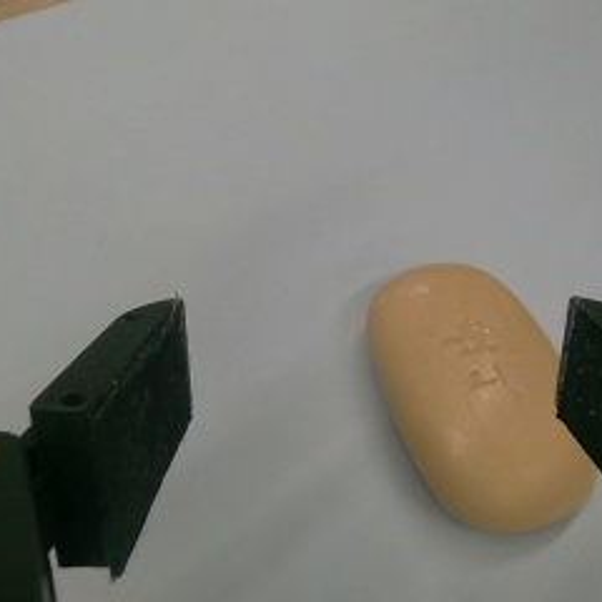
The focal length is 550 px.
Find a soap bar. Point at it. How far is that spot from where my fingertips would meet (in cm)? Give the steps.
Where the fingertips would meet: at (365, 337), depth ≈ 11.4 cm
Soap bar: at (460, 344), depth ≈ 17.1 cm
Forward = object depth − fingertip depth = 17.1 − 11.4 = 5.7 cm
Right of the fingertips ≈ 3.5 cm
Down from the fingertips ≈ 0.6 cm
Distance = √(forward² + right² + down²) = √(5.7² + 3.5² + 0.6²) = 6.7 cm
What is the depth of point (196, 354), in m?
0.20
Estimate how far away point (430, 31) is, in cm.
31.8
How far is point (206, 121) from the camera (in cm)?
26.8
